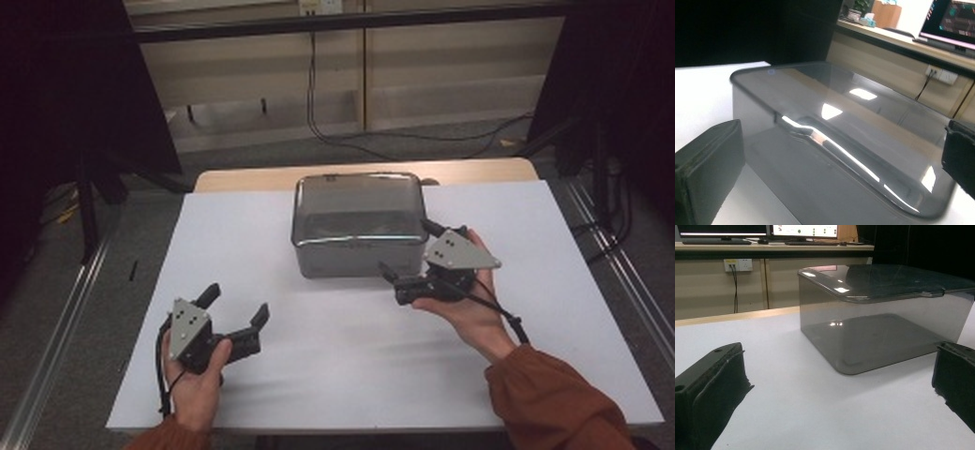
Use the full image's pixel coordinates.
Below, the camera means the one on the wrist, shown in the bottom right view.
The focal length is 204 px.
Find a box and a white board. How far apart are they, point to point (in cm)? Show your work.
Box: at (881, 313), depth ≈ 22.5 cm
White board: at (774, 379), depth ≈ 24.2 cm
Gap in the image plane ≈ 14.4 cm
Depth gap = 24.2 - 22.5 = 1.7 cm
Total distance = √(gap in the image plane² + depth gap²) = √(14.4² + 1.7²) = 14.5 cm
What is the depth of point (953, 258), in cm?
119.5
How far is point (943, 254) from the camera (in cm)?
124.1
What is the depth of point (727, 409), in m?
0.08
